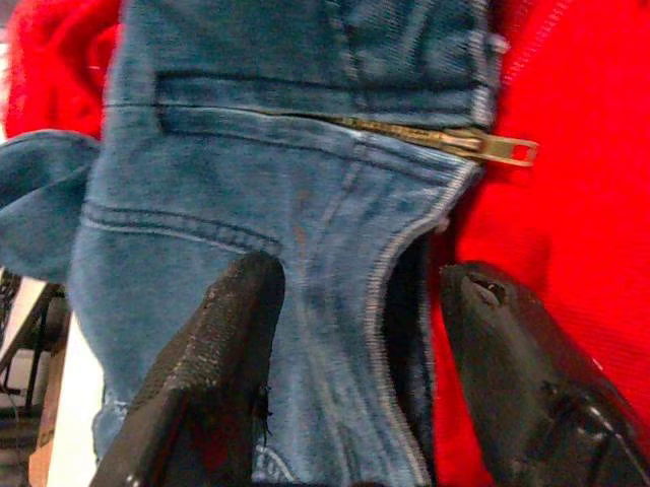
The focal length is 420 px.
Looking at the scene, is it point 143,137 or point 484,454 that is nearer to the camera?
point 484,454

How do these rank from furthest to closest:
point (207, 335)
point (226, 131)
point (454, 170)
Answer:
1. point (226, 131)
2. point (454, 170)
3. point (207, 335)

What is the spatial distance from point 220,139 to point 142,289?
0.072m

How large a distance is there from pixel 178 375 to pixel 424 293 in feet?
0.268

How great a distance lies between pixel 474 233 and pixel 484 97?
0.038 meters

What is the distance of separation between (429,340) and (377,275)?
0.025m

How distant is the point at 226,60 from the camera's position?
0.425 ft

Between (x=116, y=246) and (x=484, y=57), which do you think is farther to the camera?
(x=116, y=246)

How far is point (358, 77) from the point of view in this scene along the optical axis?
119 millimetres

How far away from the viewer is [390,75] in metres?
0.115

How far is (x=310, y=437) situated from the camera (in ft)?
0.441

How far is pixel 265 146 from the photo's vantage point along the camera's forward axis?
140mm

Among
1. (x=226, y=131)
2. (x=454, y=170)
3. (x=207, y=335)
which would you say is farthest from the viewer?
(x=226, y=131)

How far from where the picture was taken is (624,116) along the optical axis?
0.302 ft

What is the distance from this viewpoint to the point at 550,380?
6.1 cm

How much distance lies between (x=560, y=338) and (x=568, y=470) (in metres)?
0.019

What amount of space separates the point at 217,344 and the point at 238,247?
0.279 feet

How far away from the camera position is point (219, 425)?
60 millimetres

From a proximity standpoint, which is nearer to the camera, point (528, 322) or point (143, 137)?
point (528, 322)

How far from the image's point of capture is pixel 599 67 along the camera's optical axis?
9.6cm

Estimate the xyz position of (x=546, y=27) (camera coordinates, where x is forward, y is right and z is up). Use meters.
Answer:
(0.104, 0.055, 0.055)

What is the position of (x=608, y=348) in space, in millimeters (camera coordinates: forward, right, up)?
(92, 62, -23)

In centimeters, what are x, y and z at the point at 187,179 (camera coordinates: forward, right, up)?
(15.4, -5.3, 2.4)
